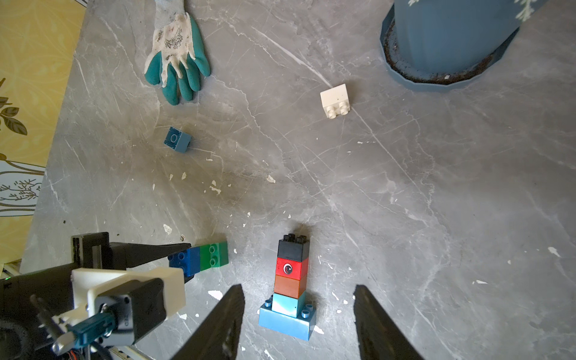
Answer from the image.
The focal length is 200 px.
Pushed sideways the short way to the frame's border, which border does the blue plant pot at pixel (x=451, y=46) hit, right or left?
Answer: Right.
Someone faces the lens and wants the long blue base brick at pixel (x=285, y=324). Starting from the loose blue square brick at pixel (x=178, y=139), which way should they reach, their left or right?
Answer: Left.
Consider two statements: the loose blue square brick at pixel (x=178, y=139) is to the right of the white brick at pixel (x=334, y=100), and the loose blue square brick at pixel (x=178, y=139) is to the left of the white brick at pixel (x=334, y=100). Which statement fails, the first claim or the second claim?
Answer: The first claim.
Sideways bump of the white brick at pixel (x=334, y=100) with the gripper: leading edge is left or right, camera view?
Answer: Right.
